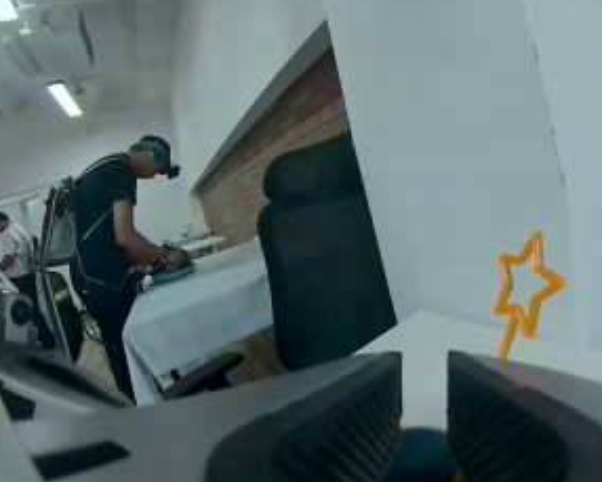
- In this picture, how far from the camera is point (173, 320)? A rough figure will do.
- That's 113 cm.
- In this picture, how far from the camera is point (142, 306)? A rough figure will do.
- That's 132 cm.
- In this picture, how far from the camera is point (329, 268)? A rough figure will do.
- That's 89 cm.
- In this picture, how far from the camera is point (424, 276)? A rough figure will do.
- That's 53 cm.
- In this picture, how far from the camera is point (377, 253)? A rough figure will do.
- That's 76 cm.
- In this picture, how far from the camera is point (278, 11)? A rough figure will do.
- That's 86 cm.
